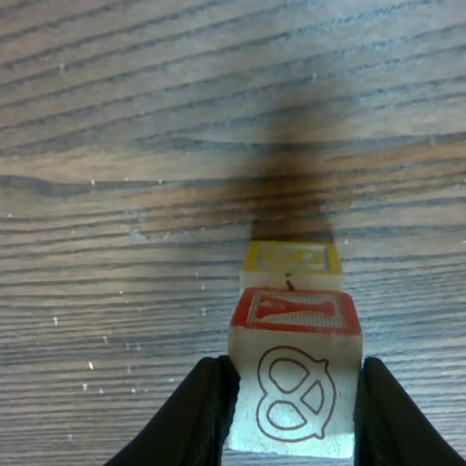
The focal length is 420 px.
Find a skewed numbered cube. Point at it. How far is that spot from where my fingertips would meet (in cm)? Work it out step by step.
Where the fingertips would meet: at (274, 383), depth ≈ 9.5 cm
Skewed numbered cube: at (281, 263), depth ≈ 13.0 cm
Ahead = object depth - fingertip depth = 13.0 - 9.5 = 3.5 cm
Right of the fingertips ≈ 0.2 cm
Down from the fingertips ≈ -2.5 cm
Straight-line distance = √(ahead² + right² + down²) = √(3.5² + 0.2² + (-2.5)²) = 4.3 cm
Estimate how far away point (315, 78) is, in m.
0.134
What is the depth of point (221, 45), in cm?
13.3
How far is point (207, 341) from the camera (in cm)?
16.3
